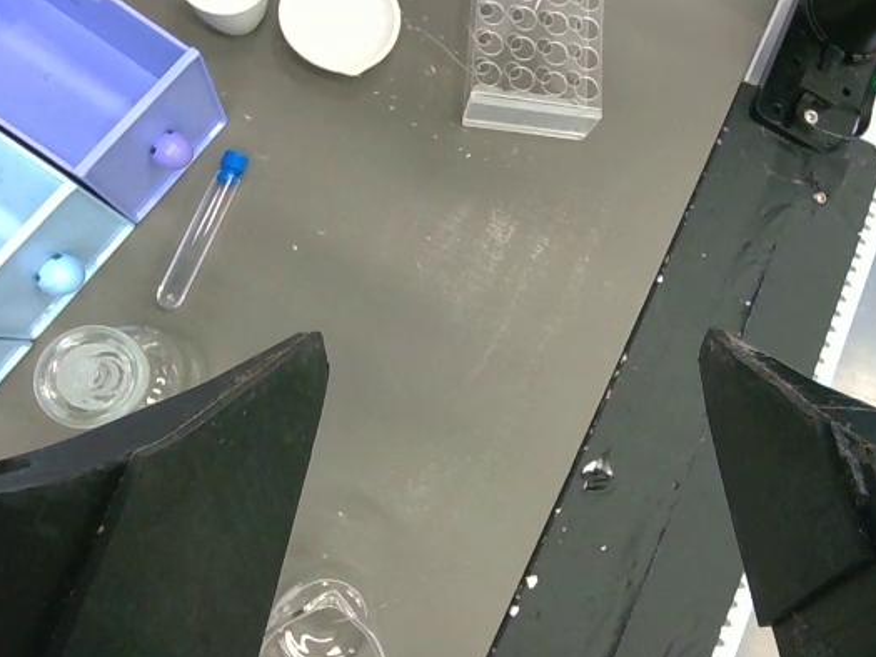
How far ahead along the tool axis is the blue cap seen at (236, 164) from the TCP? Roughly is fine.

Roughly 18 cm.

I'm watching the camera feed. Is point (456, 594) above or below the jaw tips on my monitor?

Below.

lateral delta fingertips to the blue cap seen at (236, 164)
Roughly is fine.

Left 15 cm.

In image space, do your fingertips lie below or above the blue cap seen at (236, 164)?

Below.

